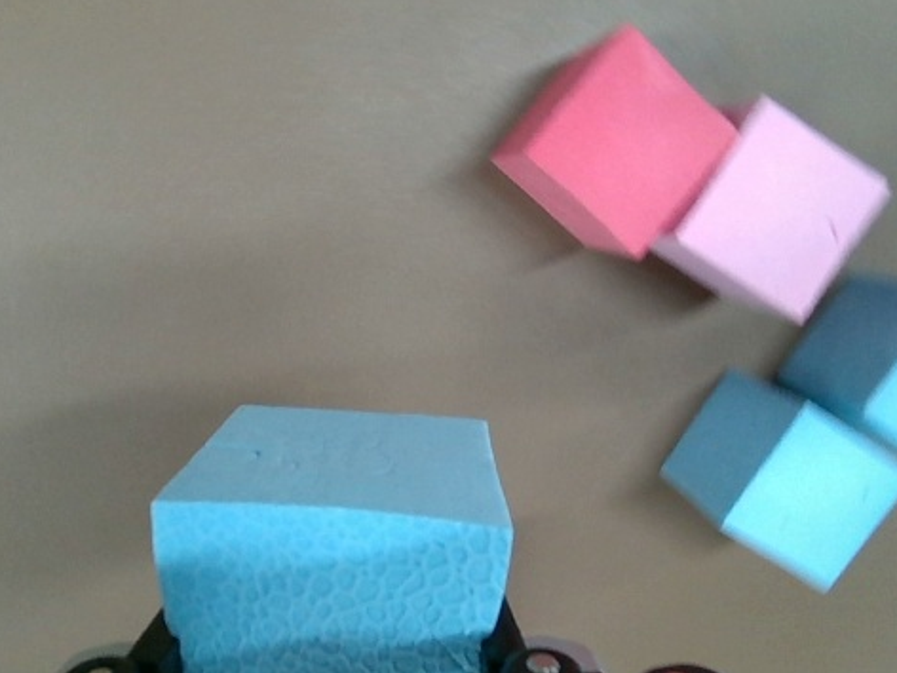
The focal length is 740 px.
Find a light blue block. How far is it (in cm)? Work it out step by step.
Location: (331, 544)
Opposite edges: (164, 594), (502, 594)
Size in the image = 502 − 164 = 338 px
Real size ≈ 5.8 cm
Depth = focal length × real size / size in the image = 740 × 5.8 / 338 = 12.7 cm
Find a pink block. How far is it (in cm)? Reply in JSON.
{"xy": [787, 208], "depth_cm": 27.6}
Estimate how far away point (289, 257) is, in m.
0.322
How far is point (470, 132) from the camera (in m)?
0.318
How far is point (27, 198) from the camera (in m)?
0.308
